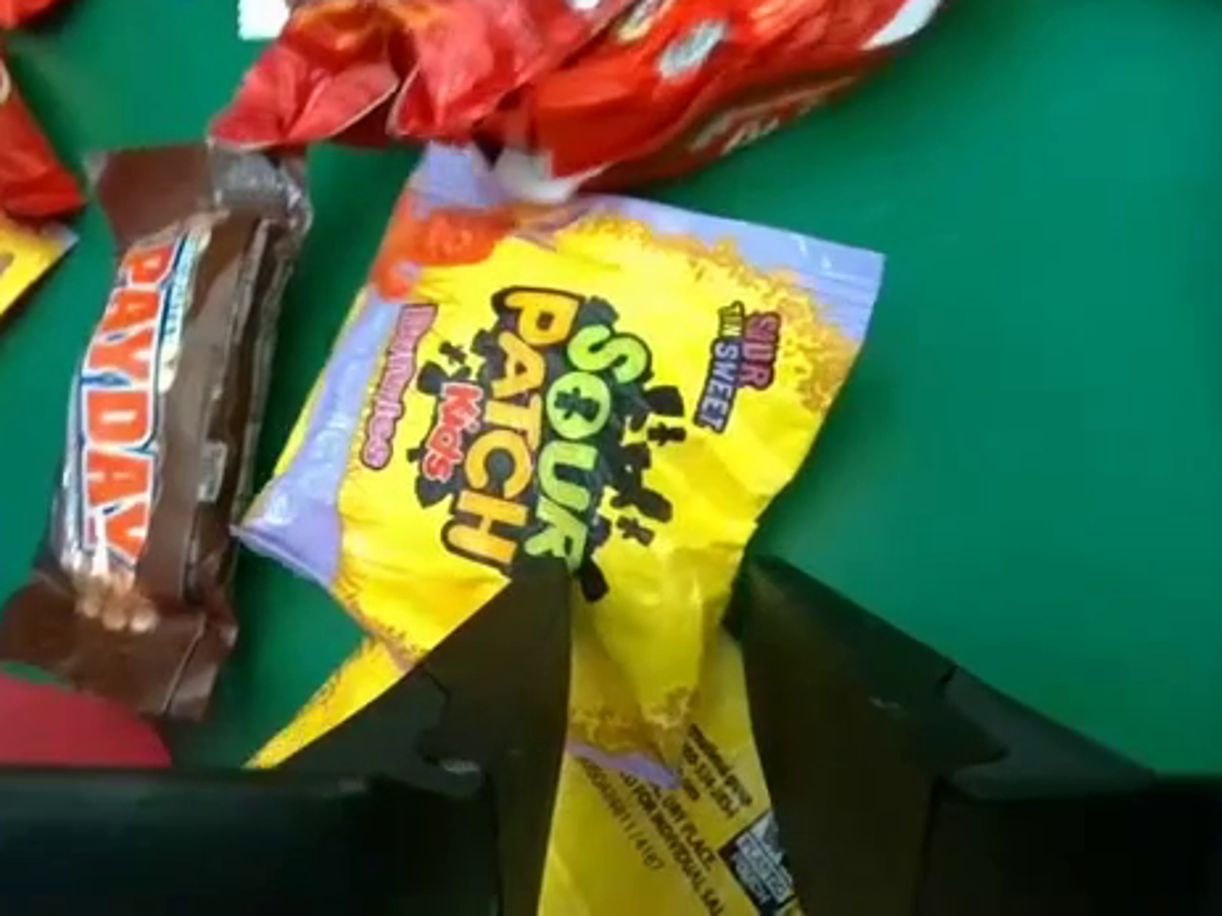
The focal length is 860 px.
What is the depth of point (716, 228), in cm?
11.6
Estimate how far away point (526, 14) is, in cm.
12.8
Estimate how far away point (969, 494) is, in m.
0.11
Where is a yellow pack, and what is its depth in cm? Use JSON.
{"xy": [568, 405], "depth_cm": 10.9}
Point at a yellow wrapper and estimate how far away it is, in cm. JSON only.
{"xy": [655, 851], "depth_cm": 10.2}
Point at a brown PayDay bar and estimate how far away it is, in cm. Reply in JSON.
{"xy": [117, 616], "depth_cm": 13.6}
